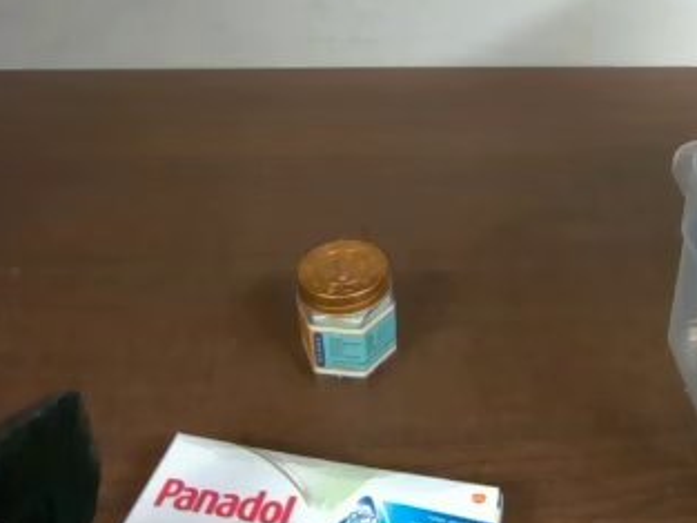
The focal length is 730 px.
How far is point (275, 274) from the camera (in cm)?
38.5
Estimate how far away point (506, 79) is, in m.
0.609
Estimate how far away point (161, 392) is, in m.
0.315
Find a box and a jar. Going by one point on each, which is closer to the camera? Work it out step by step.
Box: at (243, 506), depth ≈ 23.8 cm
Jar: at (344, 270), depth ≈ 31.0 cm
Comparison: 23.8 < 31.0
Answer: box
